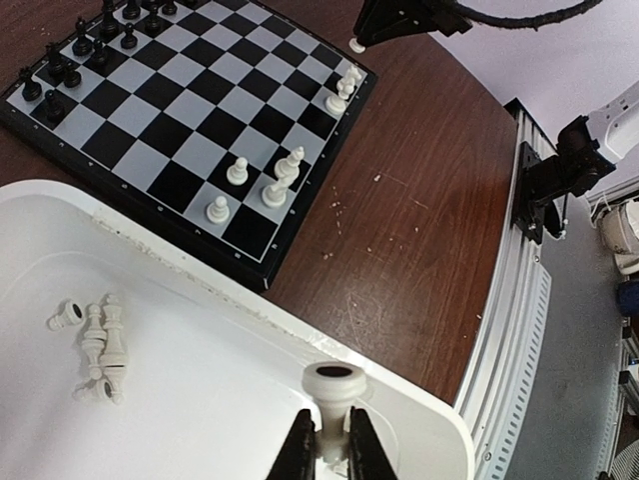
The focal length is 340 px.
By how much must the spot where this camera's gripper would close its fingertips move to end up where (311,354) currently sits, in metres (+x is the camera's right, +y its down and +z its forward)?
(-0.011, 0.004, 0.085)

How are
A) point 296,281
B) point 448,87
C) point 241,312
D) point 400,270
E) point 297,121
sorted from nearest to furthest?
point 241,312, point 296,281, point 297,121, point 400,270, point 448,87

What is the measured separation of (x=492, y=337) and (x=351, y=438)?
31.9cm

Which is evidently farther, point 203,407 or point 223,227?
point 223,227

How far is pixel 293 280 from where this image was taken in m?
0.26

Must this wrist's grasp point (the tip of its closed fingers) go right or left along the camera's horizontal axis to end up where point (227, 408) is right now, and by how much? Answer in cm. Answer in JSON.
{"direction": "left", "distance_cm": 7.0}

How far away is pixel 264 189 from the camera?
0.24 meters

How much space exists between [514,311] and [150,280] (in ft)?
1.27

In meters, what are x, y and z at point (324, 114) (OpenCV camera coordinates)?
(-0.004, -0.125, 0.297)

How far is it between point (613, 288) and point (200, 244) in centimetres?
81.2

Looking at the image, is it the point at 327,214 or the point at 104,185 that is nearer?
the point at 104,185

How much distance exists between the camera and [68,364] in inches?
6.41

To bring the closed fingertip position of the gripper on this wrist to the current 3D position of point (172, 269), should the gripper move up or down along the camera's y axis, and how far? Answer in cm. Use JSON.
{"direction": "up", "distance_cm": 4.4}

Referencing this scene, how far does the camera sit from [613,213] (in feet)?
1.83

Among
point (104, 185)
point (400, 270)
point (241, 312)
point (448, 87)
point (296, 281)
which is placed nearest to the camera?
point (241, 312)

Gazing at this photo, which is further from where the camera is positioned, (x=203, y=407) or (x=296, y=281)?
(x=296, y=281)

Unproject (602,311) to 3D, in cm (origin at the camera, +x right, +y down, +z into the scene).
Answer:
(53.9, 12.2, 50.5)

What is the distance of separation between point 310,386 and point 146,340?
6.32 inches

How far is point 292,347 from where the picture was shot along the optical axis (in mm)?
180

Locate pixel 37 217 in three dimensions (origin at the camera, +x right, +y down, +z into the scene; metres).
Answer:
(-0.152, -0.017, 0.130)

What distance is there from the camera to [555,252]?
17.99 inches

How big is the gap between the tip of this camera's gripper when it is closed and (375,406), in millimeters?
141

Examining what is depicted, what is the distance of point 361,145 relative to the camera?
0.33 meters

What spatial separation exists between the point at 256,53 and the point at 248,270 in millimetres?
212

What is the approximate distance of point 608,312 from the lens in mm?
523

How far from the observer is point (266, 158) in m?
0.26

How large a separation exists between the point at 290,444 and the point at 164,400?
158 mm
